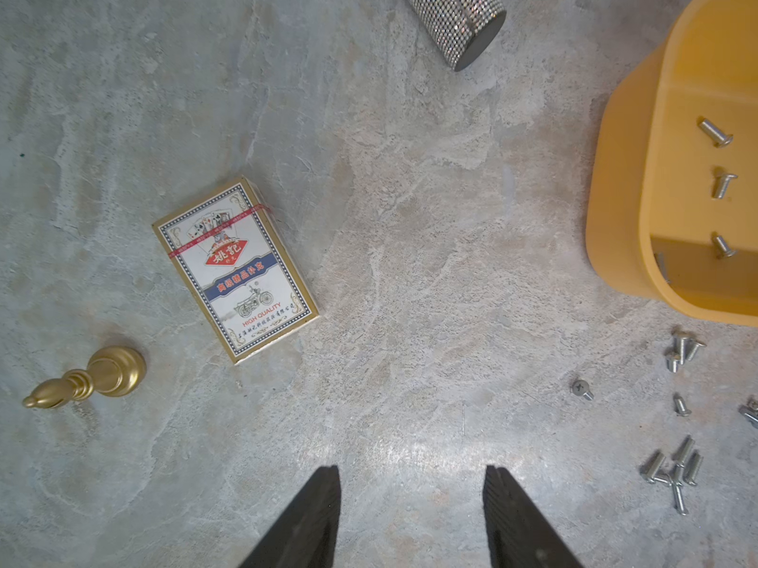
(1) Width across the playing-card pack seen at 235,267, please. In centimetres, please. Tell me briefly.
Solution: The playing-card pack seen at 235,267 measures 5.7 cm across.
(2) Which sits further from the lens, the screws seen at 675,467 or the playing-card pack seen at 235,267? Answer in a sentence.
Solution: Out of the playing-card pack seen at 235,267 and the screws seen at 675,467, the one further from the camera is the screws.
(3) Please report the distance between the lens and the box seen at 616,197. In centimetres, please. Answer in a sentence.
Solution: The camera sees the box seen at 616,197 at a depth of 18.2 cm.
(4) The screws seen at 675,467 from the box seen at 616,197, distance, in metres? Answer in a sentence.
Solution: Measured point to point, the screws seen at 675,467 and the box seen at 616,197 are 0.208 m apart.
